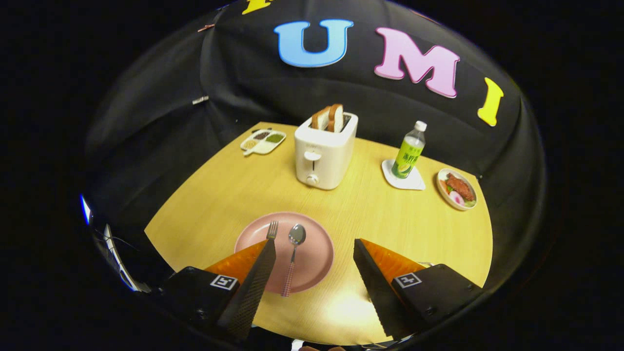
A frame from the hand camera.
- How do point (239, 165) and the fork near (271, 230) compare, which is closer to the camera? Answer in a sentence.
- Between point (239, 165) and the fork near (271, 230), the one closer to the camera is the fork near (271, 230).
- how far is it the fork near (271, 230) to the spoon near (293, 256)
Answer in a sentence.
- As the crow flies, the fork near (271, 230) to the spoon near (293, 256) is 8.1 centimeters.
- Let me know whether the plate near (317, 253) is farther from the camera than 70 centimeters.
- No
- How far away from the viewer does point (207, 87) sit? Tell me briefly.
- Measured from the camera, point (207, 87) is 61.3 centimeters away.
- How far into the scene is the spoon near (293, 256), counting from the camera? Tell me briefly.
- The scene depth at the spoon near (293, 256) is 27.9 centimeters.
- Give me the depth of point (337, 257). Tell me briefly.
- From the lens, point (337, 257) is about 28.3 centimeters away.
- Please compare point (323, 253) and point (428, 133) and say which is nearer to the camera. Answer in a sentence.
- Between point (428, 133) and point (323, 253), the nearer to the camera turns out to be point (323, 253).
